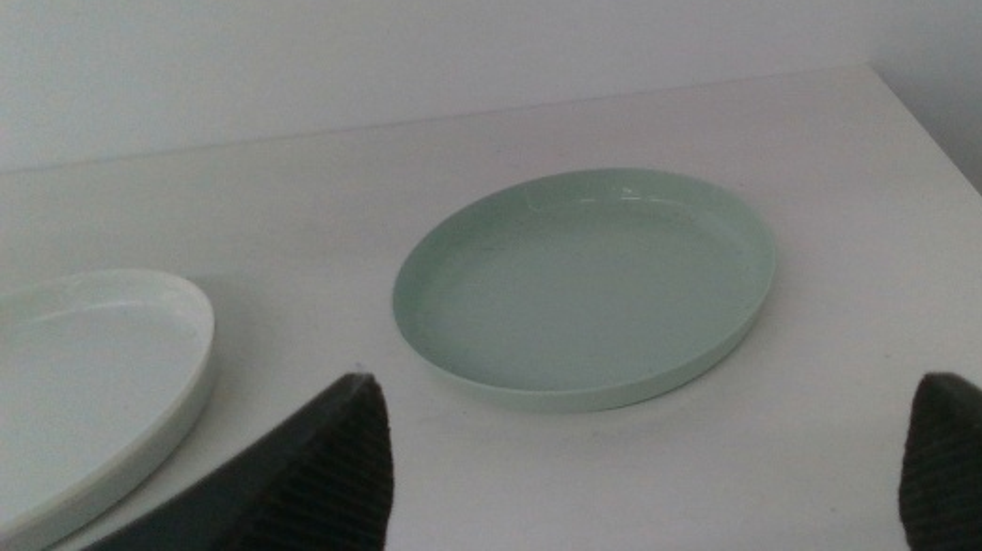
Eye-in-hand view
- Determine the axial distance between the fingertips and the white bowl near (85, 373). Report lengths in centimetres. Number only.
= 25.1
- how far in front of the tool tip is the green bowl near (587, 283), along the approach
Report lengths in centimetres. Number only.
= 29.1
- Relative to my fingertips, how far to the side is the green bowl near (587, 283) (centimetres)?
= 1.5 left
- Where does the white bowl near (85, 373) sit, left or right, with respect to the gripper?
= left
